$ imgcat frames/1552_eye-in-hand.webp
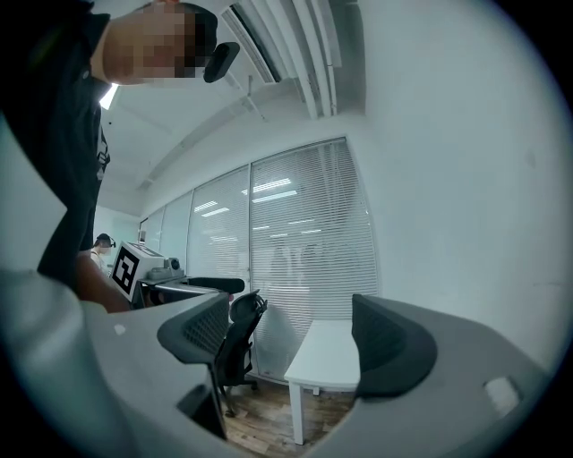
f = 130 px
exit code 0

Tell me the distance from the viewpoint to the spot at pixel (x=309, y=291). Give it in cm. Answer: Depth: 104.9 cm.
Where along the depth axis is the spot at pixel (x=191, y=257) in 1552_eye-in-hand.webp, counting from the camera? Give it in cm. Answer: It's about 162.6 cm away.
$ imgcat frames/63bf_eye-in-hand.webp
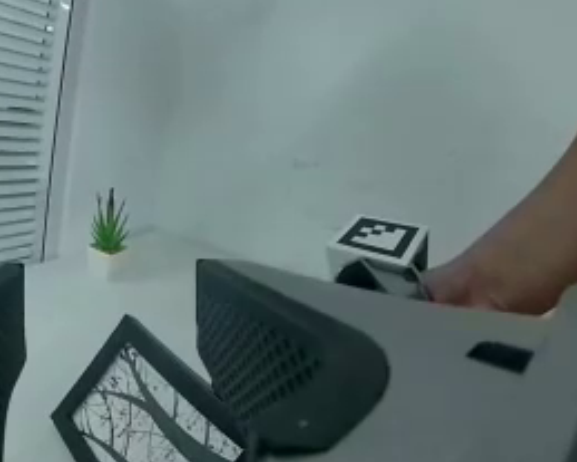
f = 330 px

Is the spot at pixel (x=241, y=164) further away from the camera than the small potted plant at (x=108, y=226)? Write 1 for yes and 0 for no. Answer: 1
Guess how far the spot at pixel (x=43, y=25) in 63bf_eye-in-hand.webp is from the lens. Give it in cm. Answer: Close to 35.1 cm.
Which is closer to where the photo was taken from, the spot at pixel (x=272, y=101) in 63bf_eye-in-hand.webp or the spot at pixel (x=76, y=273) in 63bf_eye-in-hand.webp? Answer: The spot at pixel (x=76, y=273) in 63bf_eye-in-hand.webp is in front.
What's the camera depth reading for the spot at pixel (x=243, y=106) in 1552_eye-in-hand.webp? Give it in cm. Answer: Estimated at 172.6 cm.
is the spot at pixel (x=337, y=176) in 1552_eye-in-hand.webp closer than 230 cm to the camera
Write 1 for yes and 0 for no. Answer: 1
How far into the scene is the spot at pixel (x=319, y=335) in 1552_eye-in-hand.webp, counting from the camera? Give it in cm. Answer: The camera is 70.3 cm from the spot at pixel (x=319, y=335) in 1552_eye-in-hand.webp.
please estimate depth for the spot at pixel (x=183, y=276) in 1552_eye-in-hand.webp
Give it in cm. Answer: The camera is 18.4 cm from the spot at pixel (x=183, y=276) in 1552_eye-in-hand.webp.
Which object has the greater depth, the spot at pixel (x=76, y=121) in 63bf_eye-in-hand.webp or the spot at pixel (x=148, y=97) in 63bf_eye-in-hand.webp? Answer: the spot at pixel (x=148, y=97) in 63bf_eye-in-hand.webp
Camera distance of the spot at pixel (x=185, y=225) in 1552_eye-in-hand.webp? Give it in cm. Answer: The camera is 181.0 cm from the spot at pixel (x=185, y=225) in 1552_eye-in-hand.webp.
